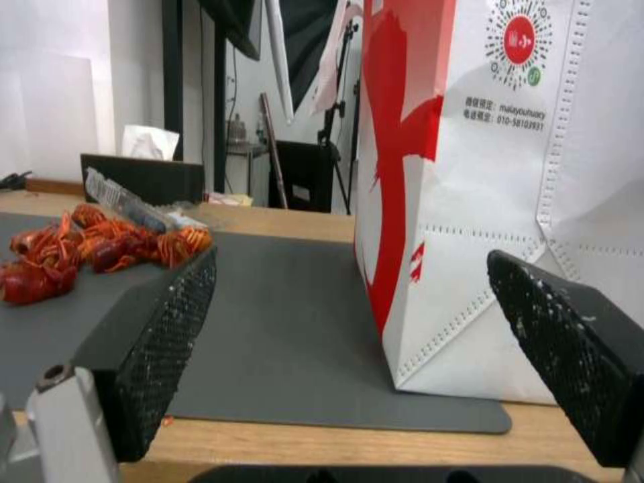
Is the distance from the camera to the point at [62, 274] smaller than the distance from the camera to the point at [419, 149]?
no
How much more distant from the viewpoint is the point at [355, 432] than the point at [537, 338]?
about 0.111 meters
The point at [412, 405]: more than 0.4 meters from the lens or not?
no
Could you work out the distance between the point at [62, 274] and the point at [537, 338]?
about 0.404 meters
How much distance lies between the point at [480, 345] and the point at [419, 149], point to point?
about 0.112 meters
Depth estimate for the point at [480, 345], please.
about 0.228 meters
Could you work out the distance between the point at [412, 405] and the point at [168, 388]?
about 0.185 meters
